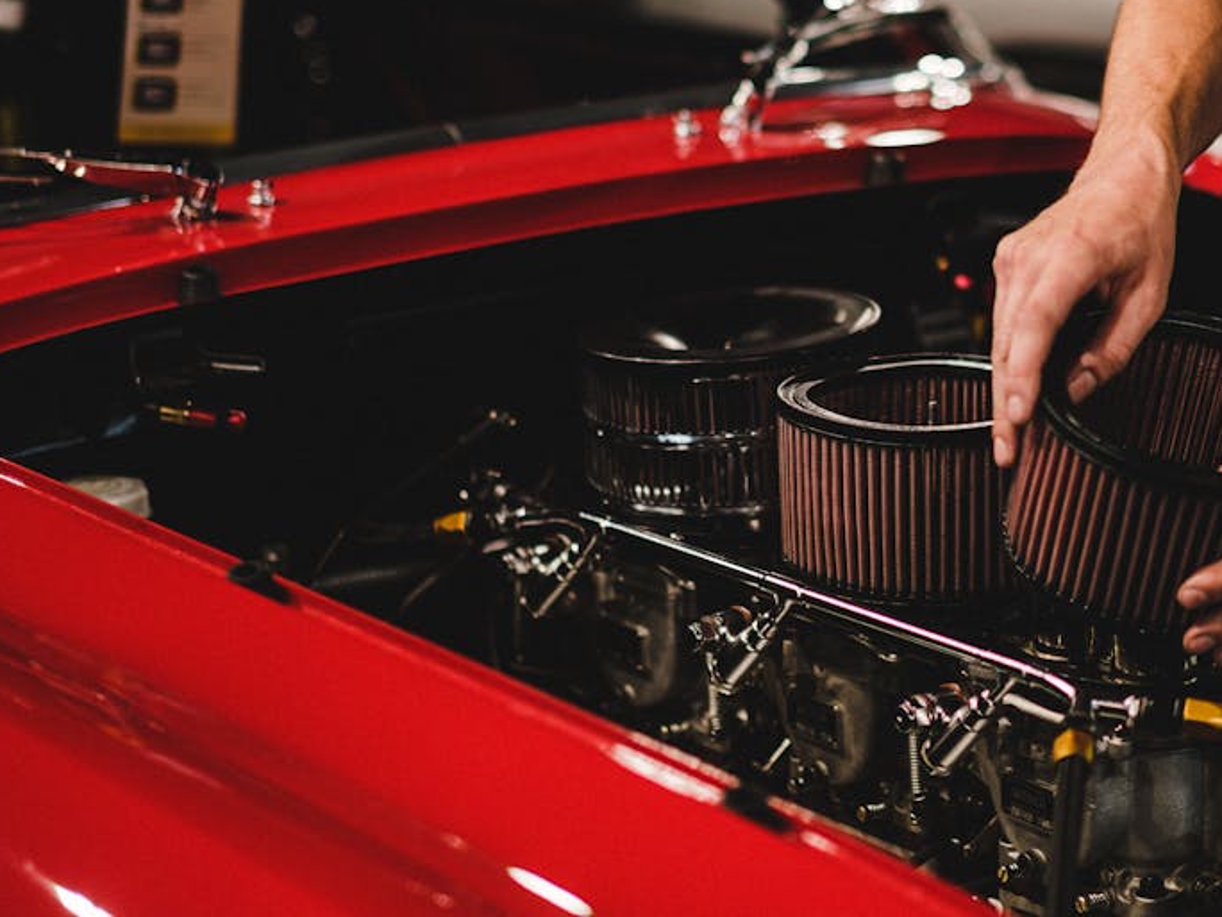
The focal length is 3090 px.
range to the carburetor linkage rod: 1.7 m.
